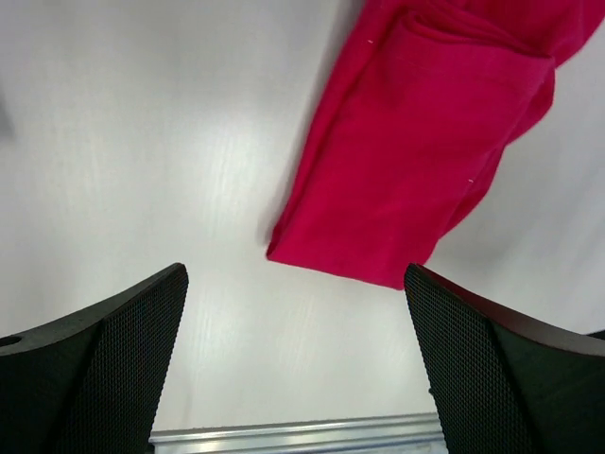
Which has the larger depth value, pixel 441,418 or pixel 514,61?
Pixel 514,61.
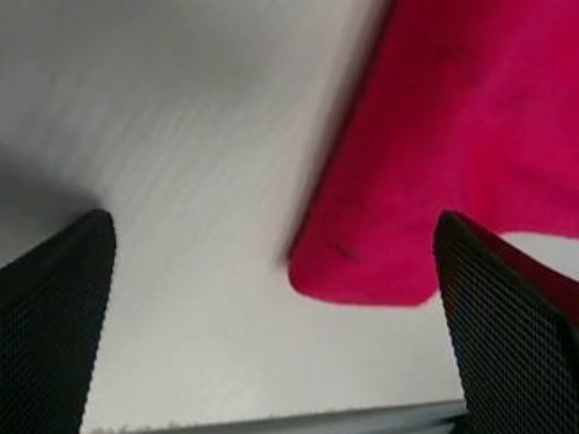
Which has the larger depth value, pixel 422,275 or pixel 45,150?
Pixel 422,275.
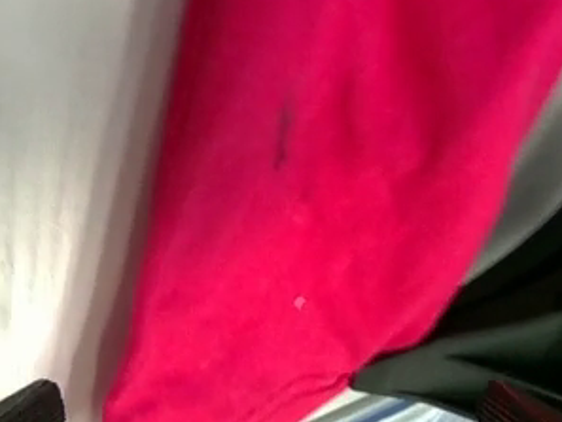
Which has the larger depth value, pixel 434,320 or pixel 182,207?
Pixel 434,320.
